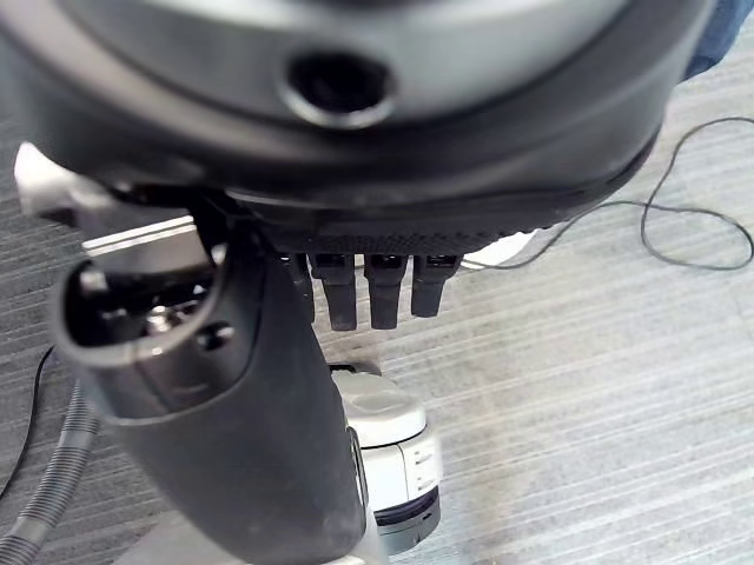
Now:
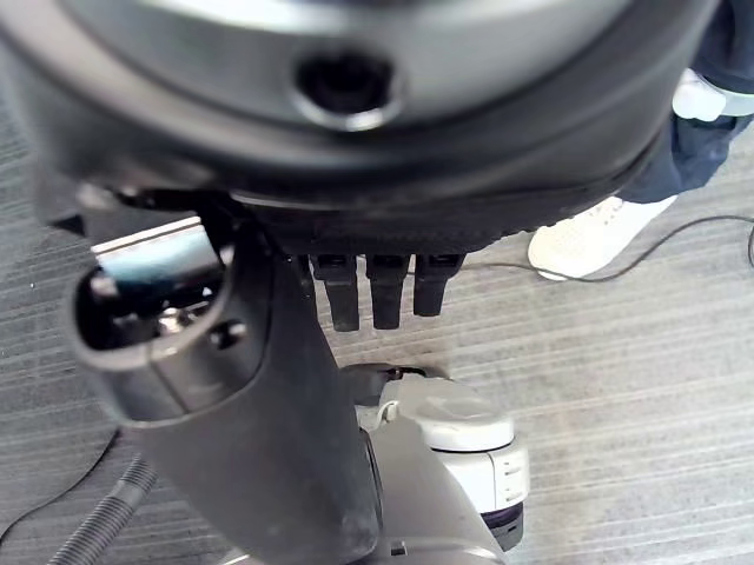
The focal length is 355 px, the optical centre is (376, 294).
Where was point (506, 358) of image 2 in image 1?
[433, 347]
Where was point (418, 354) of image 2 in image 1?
[349, 350]
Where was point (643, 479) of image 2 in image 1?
[562, 450]
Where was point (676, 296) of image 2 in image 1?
[581, 277]
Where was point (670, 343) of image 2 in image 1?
[578, 321]
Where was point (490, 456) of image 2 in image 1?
[400, 447]
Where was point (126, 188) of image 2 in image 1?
moved
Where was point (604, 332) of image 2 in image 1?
[521, 315]
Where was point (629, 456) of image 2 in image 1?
[548, 429]
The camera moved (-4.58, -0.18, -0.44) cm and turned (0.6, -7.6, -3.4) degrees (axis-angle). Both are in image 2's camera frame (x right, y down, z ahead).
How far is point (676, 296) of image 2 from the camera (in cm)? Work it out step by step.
Same point in image 1: (581, 277)
Lens distortion: small
With the camera's turn undone = (581, 277) rotated by (-0.6, 7.6, 3.4) degrees = (650, 294)
Parallax in x = 650 − 676 = -26 px
Pixels from centre = 650 − 376 = 274 px
Depth = (focal length × move right − pixels from centre × move ahead) / parallax = (355 × (-4.58) − 274 × (-0.44)) / (-26) = (-1625.9 − (-120.56)) / (-26) = -1505.34 / (-26) = 57.9 cm
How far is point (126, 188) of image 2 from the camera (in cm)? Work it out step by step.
Same point in image 1: it moved, so can't triangulate
Depth by eye ≈ 5.4 cm
